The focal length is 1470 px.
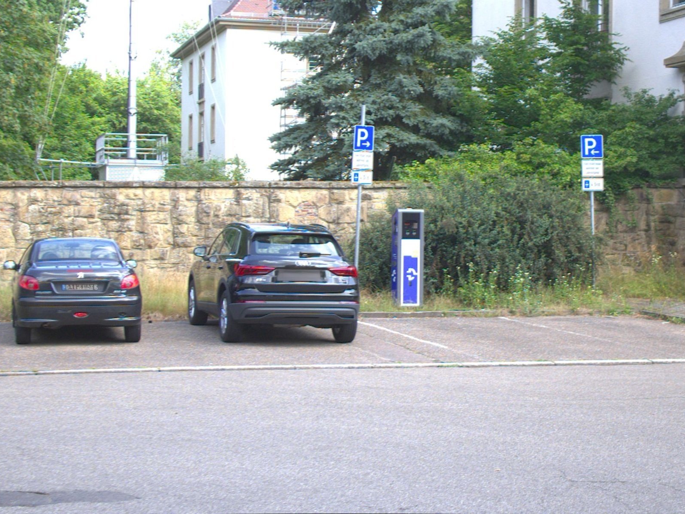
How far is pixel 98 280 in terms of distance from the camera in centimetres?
1884

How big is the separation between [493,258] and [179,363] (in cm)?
954

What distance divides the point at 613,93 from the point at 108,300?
55.8 feet

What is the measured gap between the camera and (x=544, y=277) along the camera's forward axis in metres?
25.6

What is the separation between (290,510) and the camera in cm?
757

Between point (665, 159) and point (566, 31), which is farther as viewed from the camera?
point (566, 31)

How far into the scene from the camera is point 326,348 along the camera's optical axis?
737 inches

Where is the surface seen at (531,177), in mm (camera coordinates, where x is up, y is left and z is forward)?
(1391, -3317, 25800)

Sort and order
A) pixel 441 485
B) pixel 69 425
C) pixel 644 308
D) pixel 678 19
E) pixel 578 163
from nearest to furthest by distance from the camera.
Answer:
pixel 441 485, pixel 69 425, pixel 644 308, pixel 578 163, pixel 678 19

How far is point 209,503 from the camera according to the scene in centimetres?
769

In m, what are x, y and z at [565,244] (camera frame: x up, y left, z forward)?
(0.22, -3.90, 25.71)

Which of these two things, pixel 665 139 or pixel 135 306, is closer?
pixel 135 306

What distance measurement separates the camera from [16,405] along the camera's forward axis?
12.1 meters

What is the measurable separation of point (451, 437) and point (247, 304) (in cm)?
926

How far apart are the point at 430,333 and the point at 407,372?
16.1 feet

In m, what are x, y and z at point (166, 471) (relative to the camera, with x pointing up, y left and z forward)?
(-1.25, 1.03, 8.60)

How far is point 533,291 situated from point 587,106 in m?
5.50

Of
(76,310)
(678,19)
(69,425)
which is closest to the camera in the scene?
(69,425)

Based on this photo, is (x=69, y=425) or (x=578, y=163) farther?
(x=578, y=163)

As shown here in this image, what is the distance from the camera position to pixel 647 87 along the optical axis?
32178 millimetres

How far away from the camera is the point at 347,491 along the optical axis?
8129 mm

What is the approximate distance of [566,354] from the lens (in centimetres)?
1832

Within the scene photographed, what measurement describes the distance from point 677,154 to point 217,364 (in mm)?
15616
